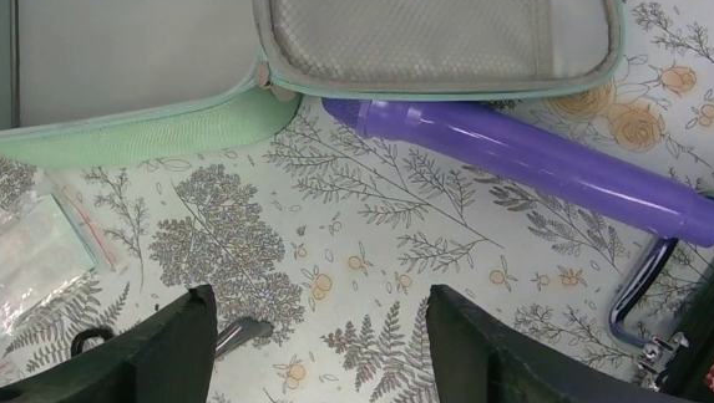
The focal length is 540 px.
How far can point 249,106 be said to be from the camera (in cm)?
30.8

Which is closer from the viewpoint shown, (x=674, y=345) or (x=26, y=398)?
(x=26, y=398)

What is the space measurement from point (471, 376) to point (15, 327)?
1.218ft

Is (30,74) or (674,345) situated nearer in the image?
(674,345)

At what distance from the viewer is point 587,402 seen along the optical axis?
0.07 metres

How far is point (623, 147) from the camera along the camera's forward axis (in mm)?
338

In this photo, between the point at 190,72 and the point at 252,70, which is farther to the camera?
the point at 190,72

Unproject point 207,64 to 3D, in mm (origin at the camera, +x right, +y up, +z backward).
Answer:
(-104, 95, -371)

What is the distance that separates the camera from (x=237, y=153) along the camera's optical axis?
0.37m

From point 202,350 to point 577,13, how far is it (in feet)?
0.99

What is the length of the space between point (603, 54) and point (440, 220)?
0.452ft

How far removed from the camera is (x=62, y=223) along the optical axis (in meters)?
0.38

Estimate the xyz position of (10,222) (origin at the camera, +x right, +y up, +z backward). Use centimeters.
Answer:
(-25.3, -1.5, -37.5)

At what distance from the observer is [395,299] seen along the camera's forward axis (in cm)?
34.1

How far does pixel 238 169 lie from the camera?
1.204 feet

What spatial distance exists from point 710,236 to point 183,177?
319 mm

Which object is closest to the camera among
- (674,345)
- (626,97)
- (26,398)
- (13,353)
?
(26,398)

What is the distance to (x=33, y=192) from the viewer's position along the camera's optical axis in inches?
15.11

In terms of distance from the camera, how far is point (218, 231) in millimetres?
362

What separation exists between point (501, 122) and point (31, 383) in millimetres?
277

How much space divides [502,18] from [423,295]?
0.557ft

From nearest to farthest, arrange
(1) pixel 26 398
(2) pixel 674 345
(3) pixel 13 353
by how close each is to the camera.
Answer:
(1) pixel 26 398 → (2) pixel 674 345 → (3) pixel 13 353

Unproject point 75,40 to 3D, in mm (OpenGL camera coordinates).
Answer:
(-207, 119, -388)
